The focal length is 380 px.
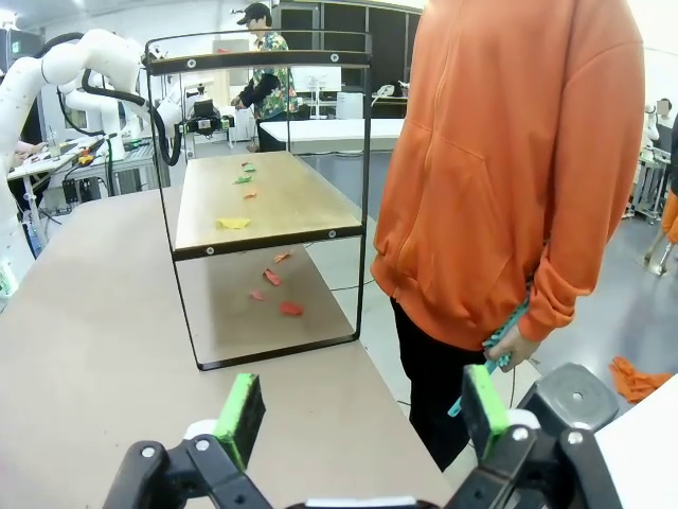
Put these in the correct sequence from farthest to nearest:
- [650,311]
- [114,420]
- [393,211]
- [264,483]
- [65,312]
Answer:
1. [650,311]
2. [393,211]
3. [65,312]
4. [114,420]
5. [264,483]

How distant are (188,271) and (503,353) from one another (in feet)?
1.848

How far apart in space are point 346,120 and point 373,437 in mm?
2087

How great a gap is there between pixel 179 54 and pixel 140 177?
8.640 feet

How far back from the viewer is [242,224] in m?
0.408

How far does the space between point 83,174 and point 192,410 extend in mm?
2260

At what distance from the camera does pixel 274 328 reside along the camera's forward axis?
1.659 feet

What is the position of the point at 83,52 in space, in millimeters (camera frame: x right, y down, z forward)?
(-629, -517, 685)

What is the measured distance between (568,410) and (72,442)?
1.105 m

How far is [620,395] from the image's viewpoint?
1.282 metres

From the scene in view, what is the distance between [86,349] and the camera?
44.2 cm

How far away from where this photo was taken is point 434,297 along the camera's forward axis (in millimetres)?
636

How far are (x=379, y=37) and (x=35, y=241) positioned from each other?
4816mm

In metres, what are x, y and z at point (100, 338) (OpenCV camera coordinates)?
(-0.342, 0.109, 0.466)

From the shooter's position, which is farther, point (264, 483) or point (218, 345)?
point (218, 345)

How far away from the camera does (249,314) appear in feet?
1.749

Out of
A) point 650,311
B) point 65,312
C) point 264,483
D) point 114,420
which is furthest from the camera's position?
point 650,311

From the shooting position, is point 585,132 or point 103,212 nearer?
point 585,132

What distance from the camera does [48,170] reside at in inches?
71.40

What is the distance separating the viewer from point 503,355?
60.0 cm

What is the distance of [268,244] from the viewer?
15.09 inches

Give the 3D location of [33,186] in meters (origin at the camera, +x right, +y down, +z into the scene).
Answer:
(-2.116, -0.531, 2.000)

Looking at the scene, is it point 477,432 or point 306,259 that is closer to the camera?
point 477,432
